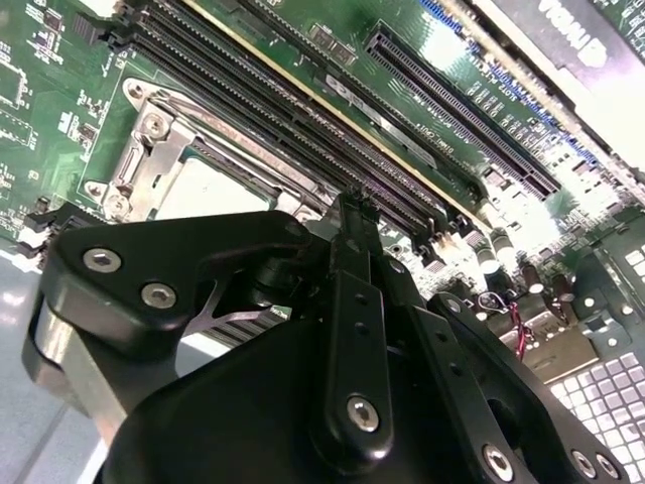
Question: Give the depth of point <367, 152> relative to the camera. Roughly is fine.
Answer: 16 cm

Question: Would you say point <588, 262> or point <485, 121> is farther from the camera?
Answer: point <588, 262>

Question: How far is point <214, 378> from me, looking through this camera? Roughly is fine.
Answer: 7 cm

